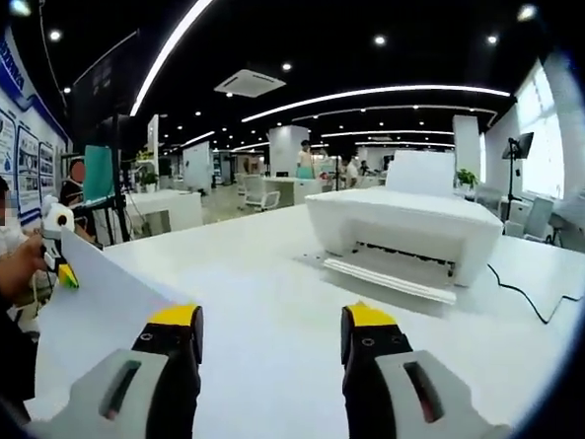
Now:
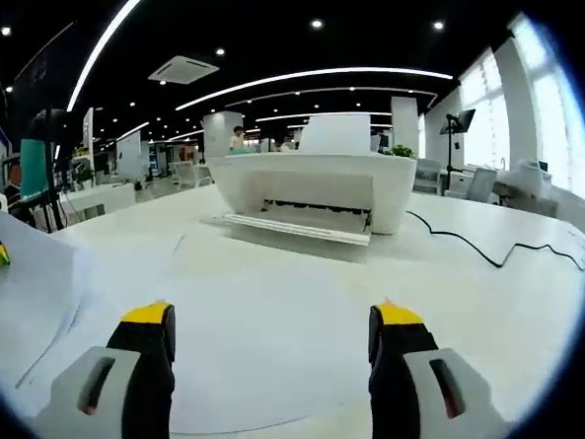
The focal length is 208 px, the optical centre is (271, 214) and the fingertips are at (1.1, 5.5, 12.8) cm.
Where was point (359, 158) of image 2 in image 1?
[454, 217]
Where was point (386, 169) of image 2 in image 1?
[478, 232]
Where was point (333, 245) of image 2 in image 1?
[424, 300]
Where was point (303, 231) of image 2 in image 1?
[398, 285]
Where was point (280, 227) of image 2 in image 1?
[377, 279]
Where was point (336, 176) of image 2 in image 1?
[433, 231]
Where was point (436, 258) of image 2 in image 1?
[501, 315]
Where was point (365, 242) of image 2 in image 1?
[452, 301]
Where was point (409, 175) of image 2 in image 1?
[495, 235]
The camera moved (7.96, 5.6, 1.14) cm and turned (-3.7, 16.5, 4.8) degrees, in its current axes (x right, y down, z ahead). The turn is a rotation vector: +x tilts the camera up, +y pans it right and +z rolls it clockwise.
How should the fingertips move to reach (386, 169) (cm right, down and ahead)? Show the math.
Same point in image 1: (478, 232)
Lens distortion: too large to triangulate
Depth by eye ~ 26.8 cm
Right of the camera ~ 16.8 cm
Down from the camera ~ -6.7 cm
Offset = (right, down, depth) - fingertips = (16.8, -6.7, 26.8) - (1.1, 5.5, 12.8) = (15.7, -12.2, 14.0) cm
Between the fingers? no
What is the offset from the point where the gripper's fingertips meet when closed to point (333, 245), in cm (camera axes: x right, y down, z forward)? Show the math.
Same point in image 1: (424, 300)
Lens distortion: too large to triangulate
Depth by eye ~ 32.6 cm
Right of the camera ~ 10.1 cm
Down from the camera ~ 5.0 cm
Offset = (right, down, depth) - fingertips = (10.1, 5.0, 32.6) - (1.1, 5.5, 12.8) = (9.0, -0.5, 19.8) cm
Between the fingers? no
